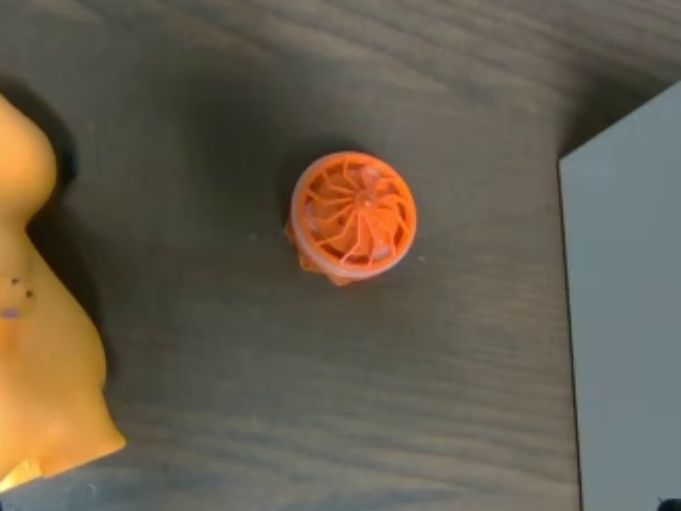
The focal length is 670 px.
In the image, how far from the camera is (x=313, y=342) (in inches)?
10.93

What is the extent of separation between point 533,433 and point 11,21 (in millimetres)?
281

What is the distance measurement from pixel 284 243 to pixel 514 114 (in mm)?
134

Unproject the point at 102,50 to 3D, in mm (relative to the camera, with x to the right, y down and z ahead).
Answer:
(-100, -86, 284)

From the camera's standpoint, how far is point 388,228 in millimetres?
272

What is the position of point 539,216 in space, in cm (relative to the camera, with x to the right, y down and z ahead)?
(9.4, -1.8, 32.4)

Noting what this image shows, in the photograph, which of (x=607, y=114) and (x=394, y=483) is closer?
(x=394, y=483)

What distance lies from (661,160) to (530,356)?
98 mm

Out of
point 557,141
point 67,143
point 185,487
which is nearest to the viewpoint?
point 185,487

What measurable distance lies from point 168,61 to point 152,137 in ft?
0.119

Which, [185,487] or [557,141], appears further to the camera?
[557,141]

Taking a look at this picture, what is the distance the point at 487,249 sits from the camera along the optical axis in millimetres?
311

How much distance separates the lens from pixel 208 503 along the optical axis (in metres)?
0.250

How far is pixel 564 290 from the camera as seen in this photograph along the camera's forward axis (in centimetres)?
31.7

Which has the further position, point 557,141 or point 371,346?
point 557,141

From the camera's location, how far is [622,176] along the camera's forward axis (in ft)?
0.947

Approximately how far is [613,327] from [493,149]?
0.100 metres

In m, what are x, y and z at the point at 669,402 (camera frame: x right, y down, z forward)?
(0.122, 0.055, 0.249)

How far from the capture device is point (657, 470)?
9.96 inches

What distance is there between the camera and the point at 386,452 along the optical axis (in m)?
0.274

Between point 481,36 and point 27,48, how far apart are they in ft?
0.686

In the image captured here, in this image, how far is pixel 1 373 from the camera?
18.2cm

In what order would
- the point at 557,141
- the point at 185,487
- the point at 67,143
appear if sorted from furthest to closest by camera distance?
1. the point at 557,141
2. the point at 67,143
3. the point at 185,487
